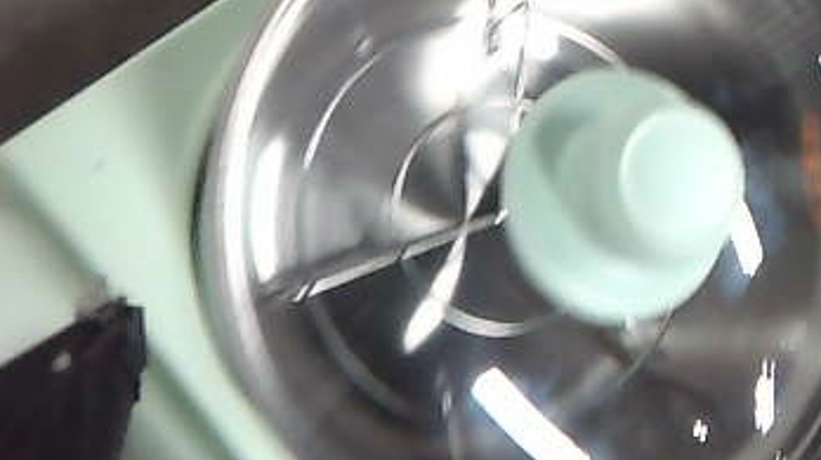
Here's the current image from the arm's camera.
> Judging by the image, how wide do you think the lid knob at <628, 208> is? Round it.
5 centimetres.
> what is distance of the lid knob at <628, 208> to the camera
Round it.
19 centimetres.
